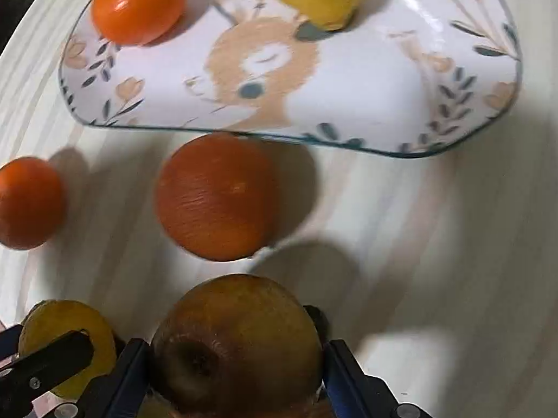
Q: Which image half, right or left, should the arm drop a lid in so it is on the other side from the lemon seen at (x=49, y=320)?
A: right
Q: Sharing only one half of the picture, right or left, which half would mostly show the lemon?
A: left
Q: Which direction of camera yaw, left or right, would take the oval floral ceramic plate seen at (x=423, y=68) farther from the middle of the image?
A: left
